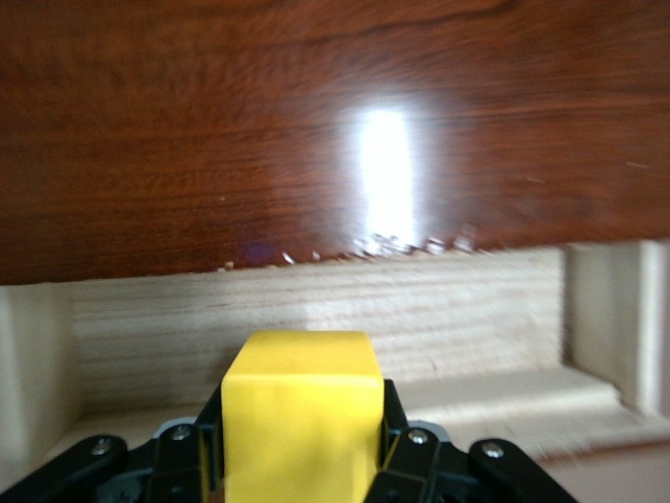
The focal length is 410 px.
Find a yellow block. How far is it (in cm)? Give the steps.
Position in the image: (303, 414)
Opposite edges: (222, 417), (382, 417)
Span in pixels = 382 − 222 = 160 px
Actual span ≈ 5.0 cm
Distance from the camera = focal length × actual span / span in pixels = 410 × 5.0 / 160 = 12.8 cm
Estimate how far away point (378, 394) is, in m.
0.129
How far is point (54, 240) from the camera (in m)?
0.135
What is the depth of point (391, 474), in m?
0.093
